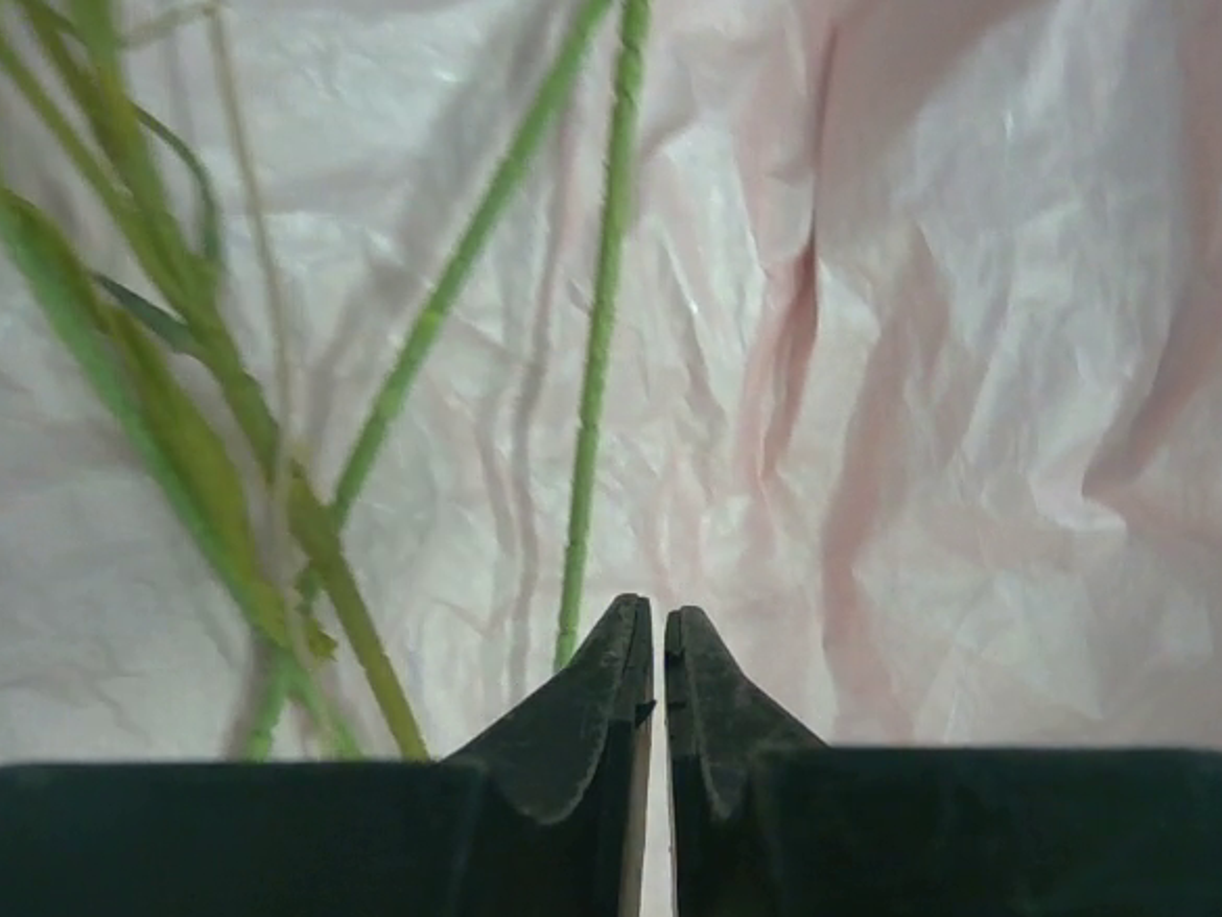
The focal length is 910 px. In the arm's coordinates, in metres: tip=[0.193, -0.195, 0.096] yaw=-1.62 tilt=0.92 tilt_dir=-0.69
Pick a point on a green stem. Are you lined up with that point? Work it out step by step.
Green stem: at (627, 88)
Spot straight below the gripper: (445, 534)
Gap right in the image ≈ 0.041 m
Gap up in the image ≈ 0.102 m
Image right, in the arm's axes = (cos(yaw), sin(yaw)) = (cos(-1.62), sin(-1.62)) = (-0.049, -0.999)
Image up, in the arm's axes = (-sin(yaw), cos(yaw)) = (0.999, -0.049)
Move = gap right × image right + gap up × image up = 0.041 × (-0.049, -0.999) + 0.102 × (0.999, -0.049) = (0.100, -0.046) m
Goal = tip + move = (0.193, -0.195) + (0.100, -0.046) = (0.293, -0.241) m
Length of the move = √(0.100² + (-0.046)²) = 0.110 m
Lined up (within 0.02 m)? 0.110 ≥ 0.02, so no
